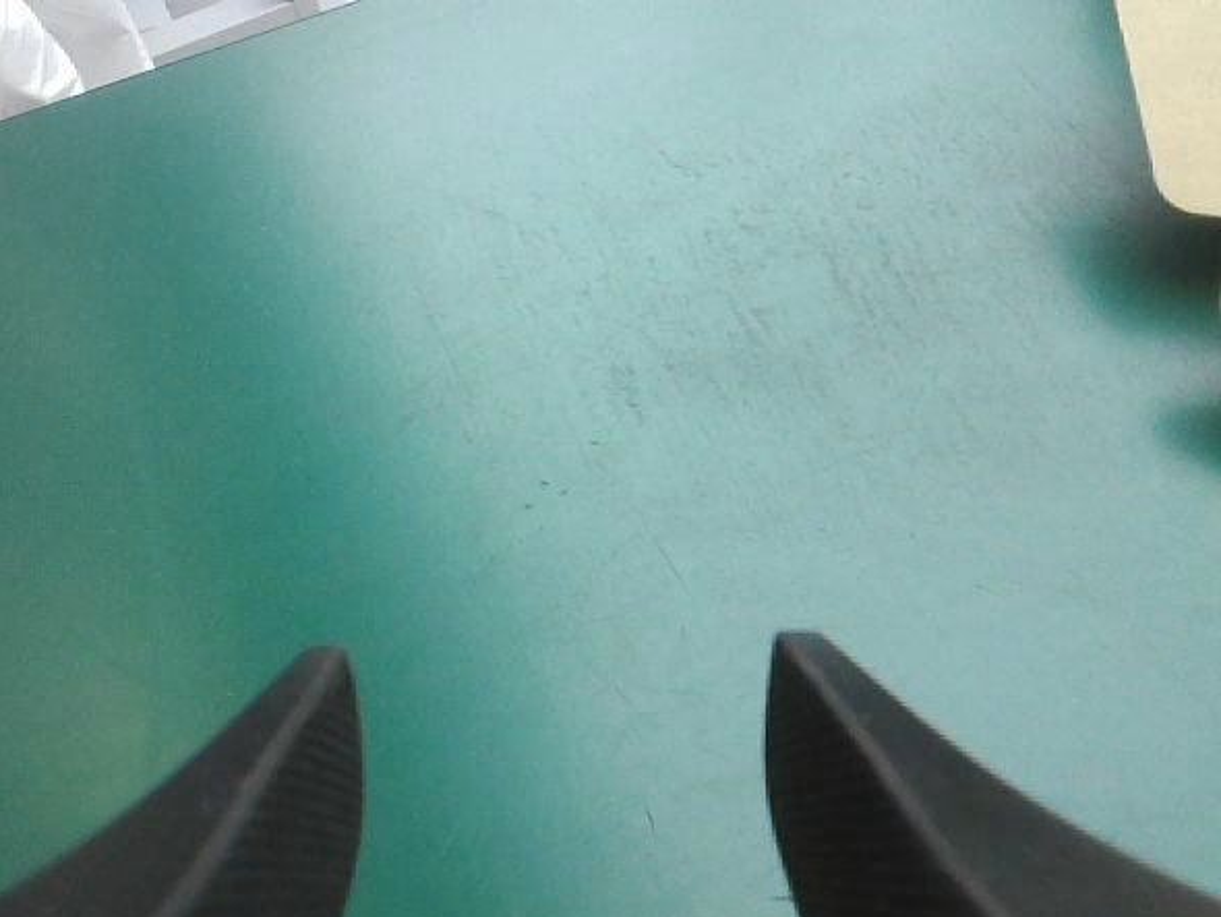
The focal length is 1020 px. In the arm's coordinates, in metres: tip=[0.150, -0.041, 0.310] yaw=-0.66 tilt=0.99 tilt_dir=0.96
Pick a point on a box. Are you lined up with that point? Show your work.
Box: at (1180, 106)
Going straight down, the gripper lands: below the picture
Error right in the picture: about 0.254 m
Error up in the picture: about 0.317 m
Picture right, in the arm's axes = (cos(yaw), sin(yaw)) = (cos(-0.66), sin(-0.66)) = (0.790, -0.613)
Picture up, in the arm's axes = (-sin(yaw), cos(yaw)) = (0.613, 0.790)
Move = error right * picture right + error up * picture up = 0.254 * (0.790, -0.613) + 0.317 * (0.613, 0.790) = (0.395, 0.095) m
Goal = tip + move = (0.150, -0.041) + (0.395, 0.095) = (0.545, 0.054) m
Distance to move = sqrt(0.395^2 + 0.095^2) = 0.406 m
Lined up (within 0.02 m)? 0.406 >= 0.02, so no
